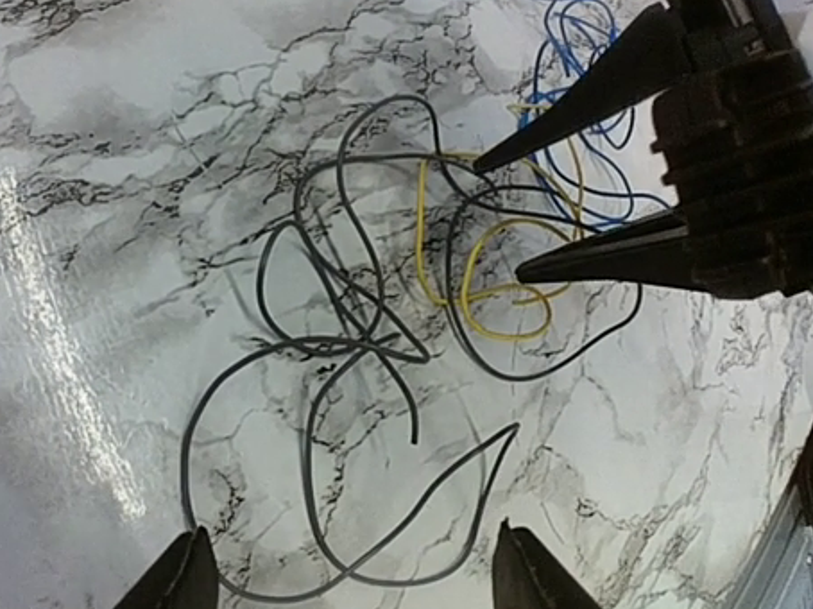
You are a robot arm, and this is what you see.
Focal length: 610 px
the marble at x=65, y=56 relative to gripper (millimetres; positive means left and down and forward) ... [93, -70, 121]
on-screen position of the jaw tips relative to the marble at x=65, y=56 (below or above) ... below
